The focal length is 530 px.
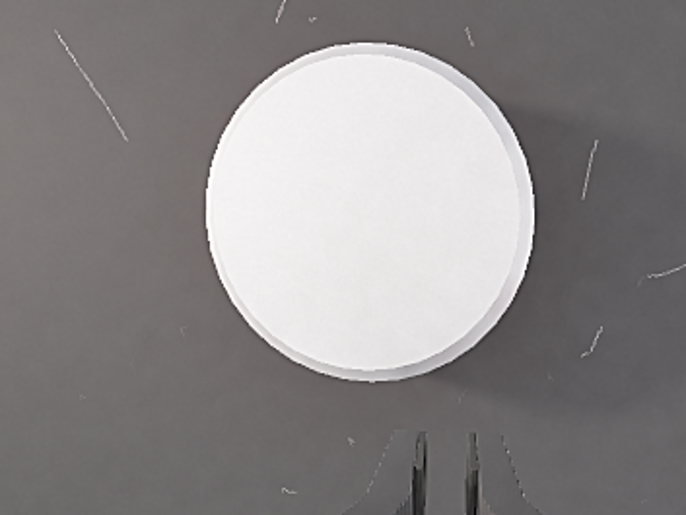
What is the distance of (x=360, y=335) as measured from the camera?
0.137 meters

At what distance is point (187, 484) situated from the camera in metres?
0.189

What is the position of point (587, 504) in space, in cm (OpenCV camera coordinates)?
(8.0, 8.1, 15.4)

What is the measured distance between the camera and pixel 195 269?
0.611 feet

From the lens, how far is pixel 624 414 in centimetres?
15.1

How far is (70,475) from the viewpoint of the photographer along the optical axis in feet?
0.654

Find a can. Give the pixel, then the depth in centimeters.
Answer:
[370,212], 13.6 centimeters

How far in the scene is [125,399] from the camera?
0.193 meters

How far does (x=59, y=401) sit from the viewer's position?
0.199 m

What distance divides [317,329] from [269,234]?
0.088 ft

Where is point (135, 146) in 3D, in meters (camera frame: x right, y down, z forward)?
(-0.063, -0.033, 0.190)

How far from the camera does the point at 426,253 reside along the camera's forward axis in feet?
0.435
